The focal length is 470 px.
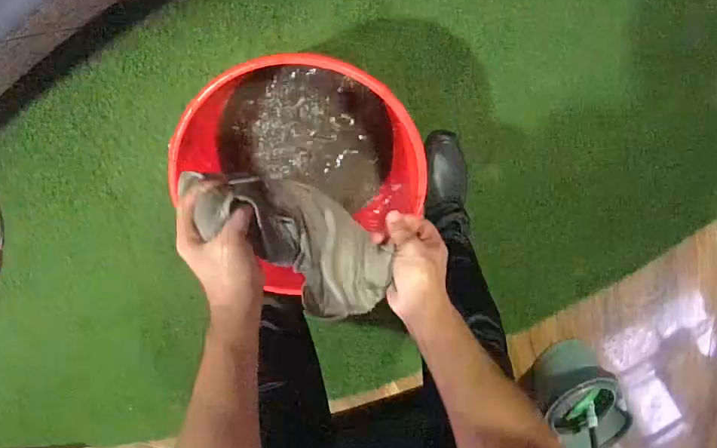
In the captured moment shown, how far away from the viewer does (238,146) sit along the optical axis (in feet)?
2.419

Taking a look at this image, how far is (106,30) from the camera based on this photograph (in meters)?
0.790

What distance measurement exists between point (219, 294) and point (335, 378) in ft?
2.963

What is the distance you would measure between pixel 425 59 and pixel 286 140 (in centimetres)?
33.7

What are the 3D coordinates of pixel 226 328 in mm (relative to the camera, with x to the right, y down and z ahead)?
(-115, 95, 396)

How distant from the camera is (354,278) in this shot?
0.525m

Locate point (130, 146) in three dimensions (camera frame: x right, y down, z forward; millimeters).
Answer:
(-489, -163, 911)

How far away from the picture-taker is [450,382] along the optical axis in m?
0.439

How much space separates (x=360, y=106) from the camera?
731mm

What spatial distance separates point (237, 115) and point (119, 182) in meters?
0.412

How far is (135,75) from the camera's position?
84.3cm

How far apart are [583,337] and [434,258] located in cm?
96.3

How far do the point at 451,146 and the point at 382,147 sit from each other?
238 mm

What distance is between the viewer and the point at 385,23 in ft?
2.721

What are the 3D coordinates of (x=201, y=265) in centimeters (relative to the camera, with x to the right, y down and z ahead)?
(-14.2, 3.9, 40.9)

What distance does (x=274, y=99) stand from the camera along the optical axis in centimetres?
71.9

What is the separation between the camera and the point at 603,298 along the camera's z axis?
45.98 inches
